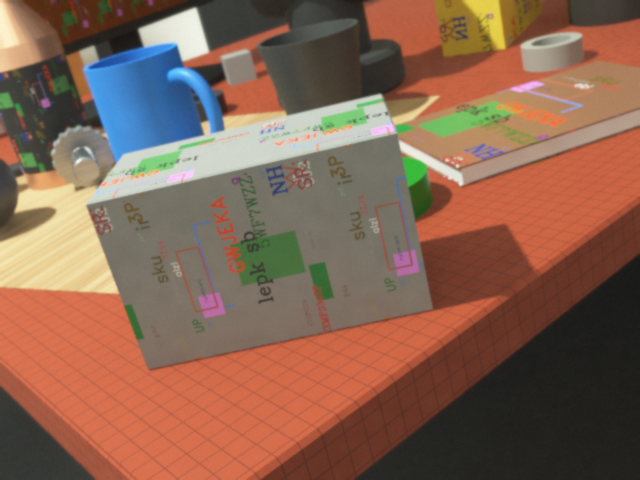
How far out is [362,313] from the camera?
0.33 metres

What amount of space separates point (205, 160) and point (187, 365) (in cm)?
8.7

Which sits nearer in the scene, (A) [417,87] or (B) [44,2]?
(A) [417,87]

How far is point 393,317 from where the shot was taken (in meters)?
0.33

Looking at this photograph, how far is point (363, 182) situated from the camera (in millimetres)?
304

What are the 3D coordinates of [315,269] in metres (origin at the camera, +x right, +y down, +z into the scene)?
(-0.002, 0.012, 0.318)

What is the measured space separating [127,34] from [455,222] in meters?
0.65

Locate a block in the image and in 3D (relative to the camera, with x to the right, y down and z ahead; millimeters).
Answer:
(238, 67), at (-94, -198, 896)

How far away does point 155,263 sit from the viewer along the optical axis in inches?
12.45

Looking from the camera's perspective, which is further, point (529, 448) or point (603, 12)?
point (529, 448)

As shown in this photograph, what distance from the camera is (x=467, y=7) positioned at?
2.431 feet

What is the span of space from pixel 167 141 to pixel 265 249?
250 mm

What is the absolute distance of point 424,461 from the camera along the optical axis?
1.44 metres

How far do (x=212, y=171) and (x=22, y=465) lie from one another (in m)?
1.65

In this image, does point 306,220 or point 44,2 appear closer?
point 306,220

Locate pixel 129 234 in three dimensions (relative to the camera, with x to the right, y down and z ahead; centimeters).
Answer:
(-7.6, -0.2, 31.1)

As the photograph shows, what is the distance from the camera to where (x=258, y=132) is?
1.128 ft

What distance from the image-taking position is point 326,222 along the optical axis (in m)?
0.31
